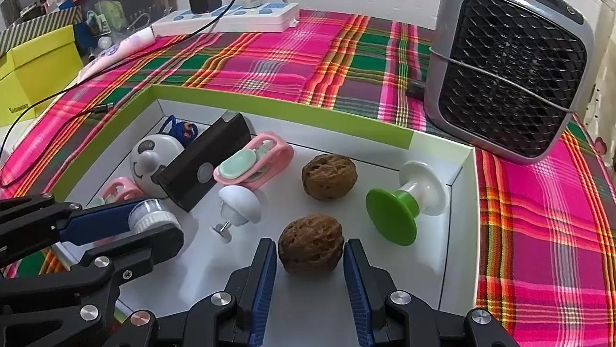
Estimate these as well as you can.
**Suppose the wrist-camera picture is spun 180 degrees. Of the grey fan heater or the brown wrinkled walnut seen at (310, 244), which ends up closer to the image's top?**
the brown wrinkled walnut

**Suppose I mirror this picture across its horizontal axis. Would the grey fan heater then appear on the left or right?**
right

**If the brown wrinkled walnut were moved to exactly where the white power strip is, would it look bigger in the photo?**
no

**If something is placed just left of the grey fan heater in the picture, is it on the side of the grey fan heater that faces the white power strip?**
yes

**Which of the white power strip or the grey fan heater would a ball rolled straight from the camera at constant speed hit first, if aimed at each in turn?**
the grey fan heater

